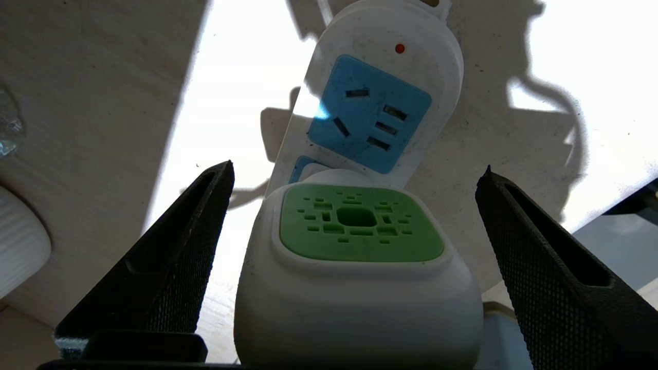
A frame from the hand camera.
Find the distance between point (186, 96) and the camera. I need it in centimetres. about 17 cm
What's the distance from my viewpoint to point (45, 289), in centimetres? about 32 cm
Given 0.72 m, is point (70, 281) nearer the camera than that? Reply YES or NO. YES
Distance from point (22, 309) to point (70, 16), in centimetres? about 36 cm
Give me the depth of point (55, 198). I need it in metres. about 0.24 m
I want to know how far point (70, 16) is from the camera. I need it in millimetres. about 152 mm
